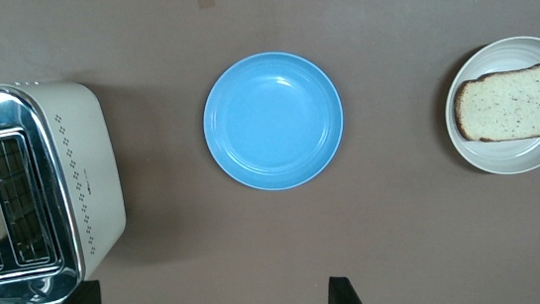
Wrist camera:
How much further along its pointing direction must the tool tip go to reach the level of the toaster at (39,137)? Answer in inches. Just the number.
9.1
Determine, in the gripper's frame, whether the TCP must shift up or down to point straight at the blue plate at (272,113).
up
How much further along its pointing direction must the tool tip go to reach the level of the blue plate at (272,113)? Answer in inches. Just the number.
16.0
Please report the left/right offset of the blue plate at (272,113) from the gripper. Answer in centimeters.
right: 5.5
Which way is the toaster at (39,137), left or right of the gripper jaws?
left
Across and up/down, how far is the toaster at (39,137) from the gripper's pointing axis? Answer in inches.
left: 7.8, then up: 1.8
